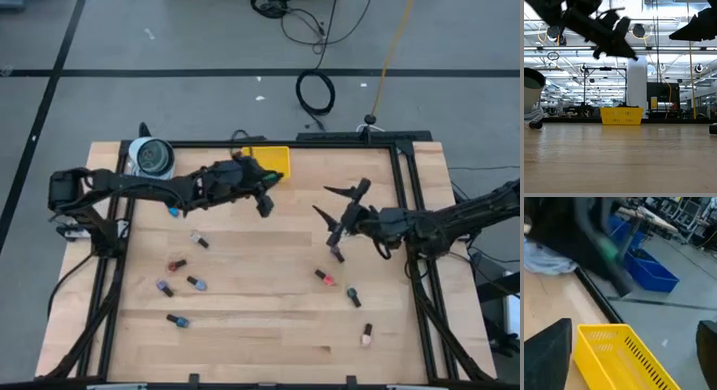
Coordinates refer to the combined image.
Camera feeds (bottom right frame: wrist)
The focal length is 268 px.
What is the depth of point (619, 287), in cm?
21.7
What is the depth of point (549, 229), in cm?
21.2
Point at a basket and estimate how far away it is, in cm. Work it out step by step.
Pixel: (625, 369)
Edges: (586, 385), (649, 350)
Apparent size = √((649 − 586)² + (385 − 350)²) = 72 px
True size ≈ 11.6 cm
Depth = focal length × true size / apparent size = 268 × 11.6 / 72 = 43.2 cm
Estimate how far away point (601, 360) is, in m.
0.451
